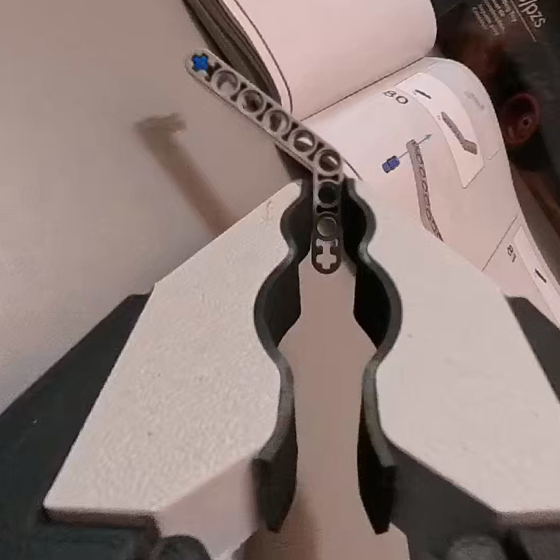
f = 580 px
depth to the point at x=263, y=63:
176 mm
depth to the grey bent beam at pixel x=273, y=122:
144 mm
depth to the point at x=513, y=395:
76 mm
